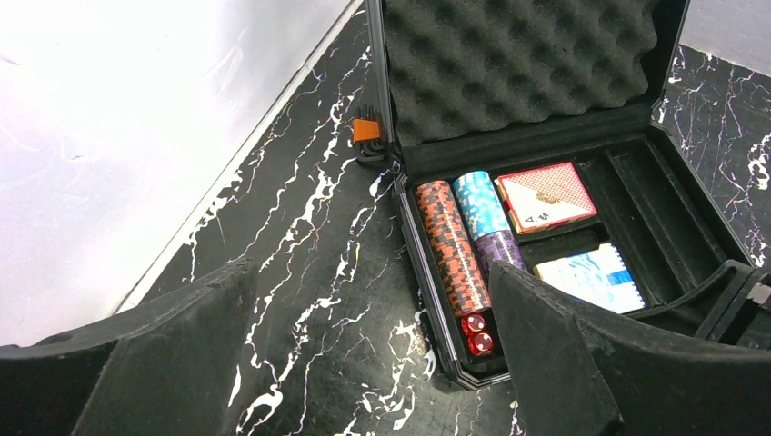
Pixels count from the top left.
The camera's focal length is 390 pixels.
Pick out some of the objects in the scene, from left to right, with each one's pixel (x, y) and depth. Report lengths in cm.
red dice: [472, 323]; 36.3 cm
red dice: [480, 343]; 35.7 cm
blue poker chip: [482, 211]; 38.9 cm
black poker case: [497, 87]; 40.0 cm
purple poker chip: [500, 245]; 37.6 cm

